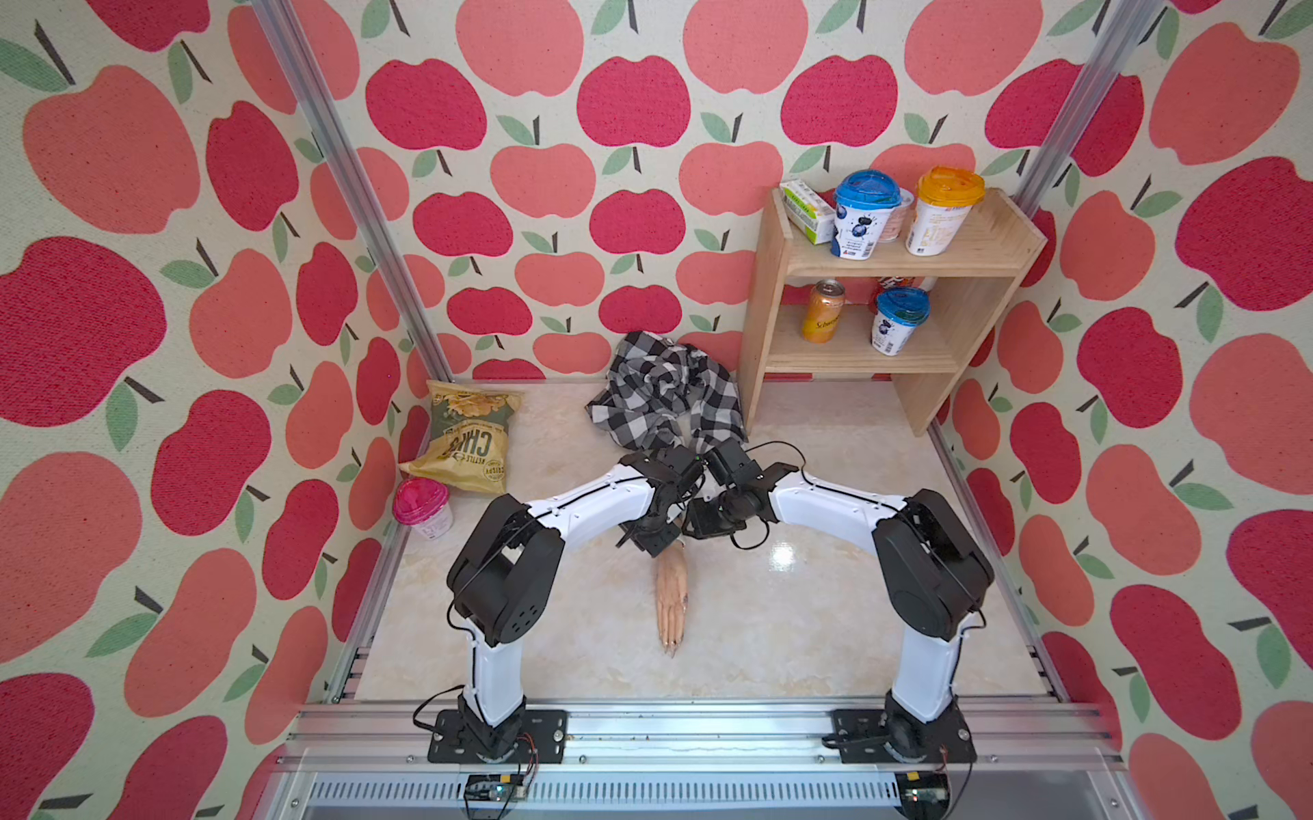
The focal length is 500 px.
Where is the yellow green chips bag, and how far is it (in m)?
(468, 426), 1.041 m
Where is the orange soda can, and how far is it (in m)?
(825, 302), 0.933 m
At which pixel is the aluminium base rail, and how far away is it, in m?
(631, 753), 0.761 m
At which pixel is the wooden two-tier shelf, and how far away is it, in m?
(987, 250), 0.829 m
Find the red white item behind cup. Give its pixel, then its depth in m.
(926, 283), 1.065 m
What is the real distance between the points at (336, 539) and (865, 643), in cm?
91.1
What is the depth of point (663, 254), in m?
1.026
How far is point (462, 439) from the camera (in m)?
1.039
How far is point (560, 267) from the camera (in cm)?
103.6
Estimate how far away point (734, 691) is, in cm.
80.1
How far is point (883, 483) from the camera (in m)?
1.061
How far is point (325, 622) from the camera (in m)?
0.840
